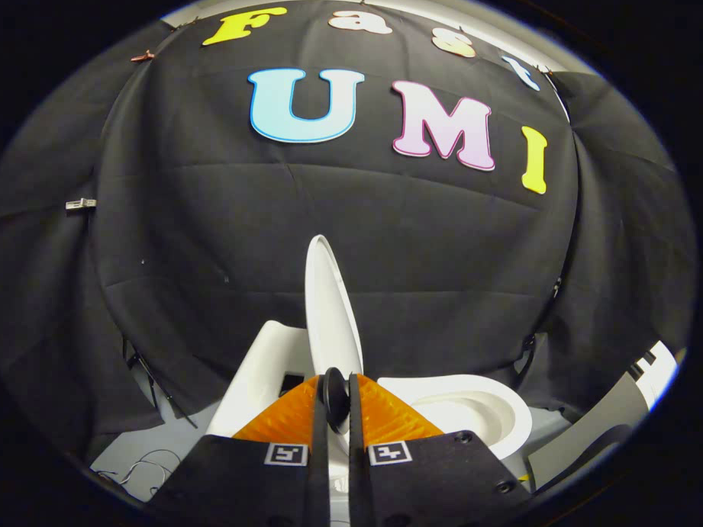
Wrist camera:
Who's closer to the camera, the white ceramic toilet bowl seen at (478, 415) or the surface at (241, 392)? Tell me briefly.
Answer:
That's the surface at (241, 392).
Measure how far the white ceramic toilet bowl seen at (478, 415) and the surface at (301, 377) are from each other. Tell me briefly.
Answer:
It comes to 53.6 centimeters.
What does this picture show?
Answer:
A gripper with orange fingers reaches toward a white toilet-like object with its lid raised, in front of a dark curtain with colourful letters on it.
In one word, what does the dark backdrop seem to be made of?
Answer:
Fabric
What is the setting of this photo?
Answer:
It is an indoor space closed off by hanging black cloth, with a grey surface below.
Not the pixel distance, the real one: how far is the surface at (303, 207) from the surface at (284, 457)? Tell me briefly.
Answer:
roughly 62.9 centimeters
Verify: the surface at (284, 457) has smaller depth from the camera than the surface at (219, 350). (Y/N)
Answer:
Y
